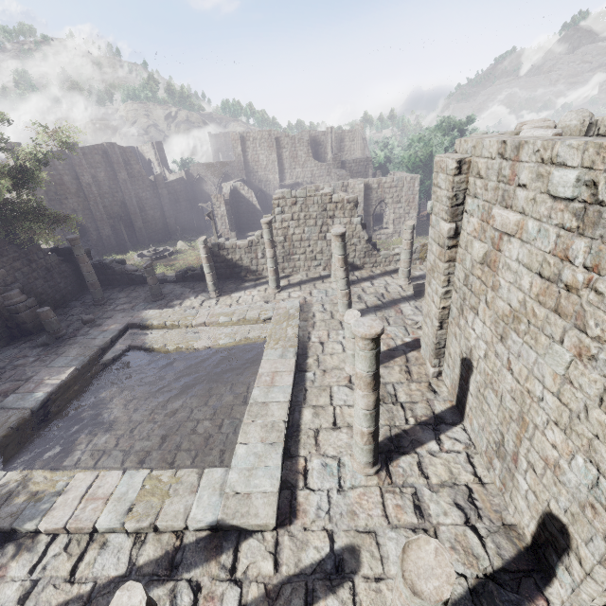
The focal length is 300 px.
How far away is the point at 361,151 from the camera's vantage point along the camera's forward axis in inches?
1911

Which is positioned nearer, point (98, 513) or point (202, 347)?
point (98, 513)

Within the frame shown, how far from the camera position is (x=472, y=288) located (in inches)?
286

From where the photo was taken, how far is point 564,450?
476cm

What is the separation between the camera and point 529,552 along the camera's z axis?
5.68 metres

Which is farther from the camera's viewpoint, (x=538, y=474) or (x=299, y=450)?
(x=299, y=450)

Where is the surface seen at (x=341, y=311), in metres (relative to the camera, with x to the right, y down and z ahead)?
(1.67, 0.35, 13.23)

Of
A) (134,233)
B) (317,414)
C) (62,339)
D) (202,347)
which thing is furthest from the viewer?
(134,233)

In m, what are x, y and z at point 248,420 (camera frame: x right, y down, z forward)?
(-1.54, 3.33, 8.55)

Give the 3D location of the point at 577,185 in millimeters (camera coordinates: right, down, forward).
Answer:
(3781, -1626, 4180)

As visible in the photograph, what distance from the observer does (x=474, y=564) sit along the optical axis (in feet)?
18.2

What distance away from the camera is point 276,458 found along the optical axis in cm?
739

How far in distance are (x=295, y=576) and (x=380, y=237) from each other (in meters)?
28.2

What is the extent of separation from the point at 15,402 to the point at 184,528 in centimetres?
790

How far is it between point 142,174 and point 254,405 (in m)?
41.5

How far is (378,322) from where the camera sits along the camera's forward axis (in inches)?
227

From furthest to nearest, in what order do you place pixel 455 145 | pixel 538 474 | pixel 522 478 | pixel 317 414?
pixel 317 414 → pixel 455 145 → pixel 522 478 → pixel 538 474

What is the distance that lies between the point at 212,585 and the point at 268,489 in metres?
1.81

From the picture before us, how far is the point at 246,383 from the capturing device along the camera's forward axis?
1072 centimetres

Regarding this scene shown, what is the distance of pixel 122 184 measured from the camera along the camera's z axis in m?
37.4

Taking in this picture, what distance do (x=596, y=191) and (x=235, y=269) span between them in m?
17.2

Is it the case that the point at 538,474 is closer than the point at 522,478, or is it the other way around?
the point at 538,474

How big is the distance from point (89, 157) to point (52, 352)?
31081mm
